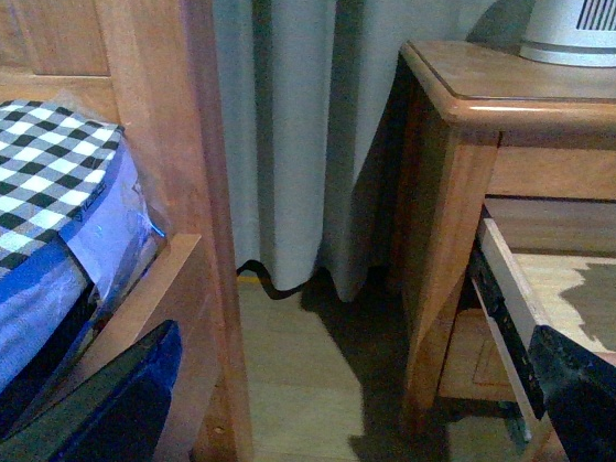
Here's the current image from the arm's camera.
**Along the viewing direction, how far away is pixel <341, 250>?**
Around 85.7 cm.

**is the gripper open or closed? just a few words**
it's wide open

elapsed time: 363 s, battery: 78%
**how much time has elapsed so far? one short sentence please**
363 seconds have elapsed.

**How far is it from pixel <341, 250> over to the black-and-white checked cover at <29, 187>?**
Around 65.5 cm.

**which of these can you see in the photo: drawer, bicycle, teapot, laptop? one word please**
drawer

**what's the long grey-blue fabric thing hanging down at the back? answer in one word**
curtain

